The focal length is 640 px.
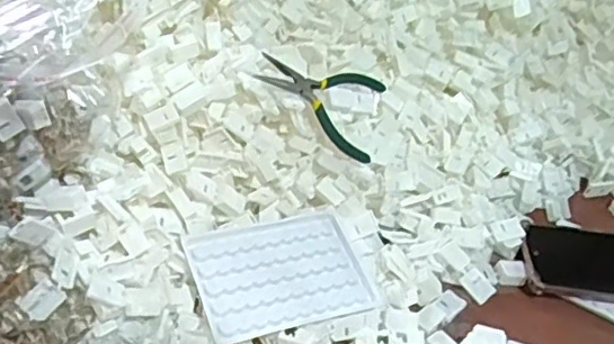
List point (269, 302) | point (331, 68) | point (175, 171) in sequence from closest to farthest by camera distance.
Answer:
point (269, 302) → point (175, 171) → point (331, 68)

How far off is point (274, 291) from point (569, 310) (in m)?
0.253

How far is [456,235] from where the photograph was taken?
556mm

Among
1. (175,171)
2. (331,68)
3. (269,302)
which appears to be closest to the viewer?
(269,302)

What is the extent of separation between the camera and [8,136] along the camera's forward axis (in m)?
0.452

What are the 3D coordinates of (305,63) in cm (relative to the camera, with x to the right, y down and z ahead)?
(-0.1, -10.5, 62.4)

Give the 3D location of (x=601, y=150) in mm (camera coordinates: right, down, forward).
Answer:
(309, -23, 678)

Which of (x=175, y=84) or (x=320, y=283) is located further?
(x=175, y=84)

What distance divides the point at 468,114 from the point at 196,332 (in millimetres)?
345

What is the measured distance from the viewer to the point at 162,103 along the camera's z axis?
545 mm

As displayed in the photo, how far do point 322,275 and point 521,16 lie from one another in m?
0.370

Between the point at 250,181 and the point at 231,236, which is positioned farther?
the point at 250,181

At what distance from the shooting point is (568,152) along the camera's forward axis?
0.669 meters

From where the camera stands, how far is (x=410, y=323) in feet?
1.596

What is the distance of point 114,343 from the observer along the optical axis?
0.464 metres

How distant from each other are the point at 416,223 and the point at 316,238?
0.102m

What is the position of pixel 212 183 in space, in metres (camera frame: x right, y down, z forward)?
(-0.079, 0.010, 0.537)

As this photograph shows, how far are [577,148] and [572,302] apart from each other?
200mm

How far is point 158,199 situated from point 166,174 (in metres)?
0.022

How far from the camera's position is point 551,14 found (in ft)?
2.387

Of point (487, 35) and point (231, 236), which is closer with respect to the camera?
point (231, 236)

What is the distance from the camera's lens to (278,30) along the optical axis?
67.2 centimetres

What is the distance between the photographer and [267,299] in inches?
18.29
